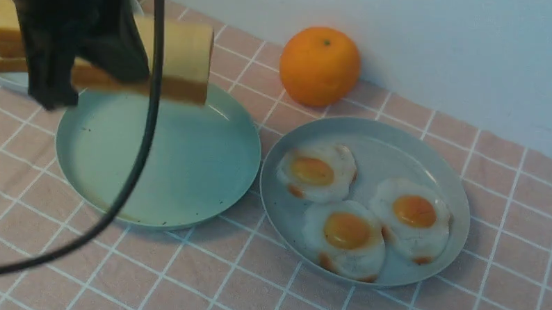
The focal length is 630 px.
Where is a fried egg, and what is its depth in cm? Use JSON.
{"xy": [341, 228], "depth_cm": 55.4}
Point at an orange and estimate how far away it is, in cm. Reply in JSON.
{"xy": [320, 66], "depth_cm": 60.9}
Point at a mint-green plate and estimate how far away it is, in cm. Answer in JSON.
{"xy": [199, 174], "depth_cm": 58.4}
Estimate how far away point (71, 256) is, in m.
0.525
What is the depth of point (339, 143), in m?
0.618
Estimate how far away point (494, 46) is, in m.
0.590
